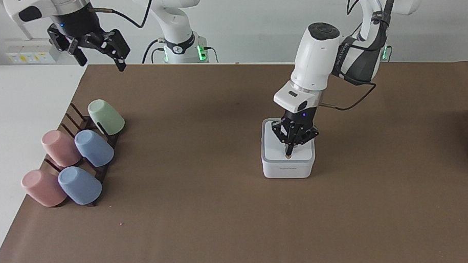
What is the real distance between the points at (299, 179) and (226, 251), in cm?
29.0
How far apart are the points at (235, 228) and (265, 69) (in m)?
0.629
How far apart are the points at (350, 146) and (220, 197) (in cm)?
44.4
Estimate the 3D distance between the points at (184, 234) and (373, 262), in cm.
51.1
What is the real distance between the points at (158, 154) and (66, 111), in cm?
38.8
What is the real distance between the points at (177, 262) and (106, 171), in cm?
36.4
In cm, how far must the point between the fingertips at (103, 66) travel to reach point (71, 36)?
12.4
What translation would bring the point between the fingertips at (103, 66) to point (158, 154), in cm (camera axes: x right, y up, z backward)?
1.4, -22.7, -28.9
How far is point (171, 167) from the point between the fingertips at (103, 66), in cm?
37.9
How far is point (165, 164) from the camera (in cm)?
97.8
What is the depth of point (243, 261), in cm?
81.6
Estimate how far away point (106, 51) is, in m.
0.647
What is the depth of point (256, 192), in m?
0.928
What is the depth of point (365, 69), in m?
0.710
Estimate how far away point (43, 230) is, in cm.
85.2
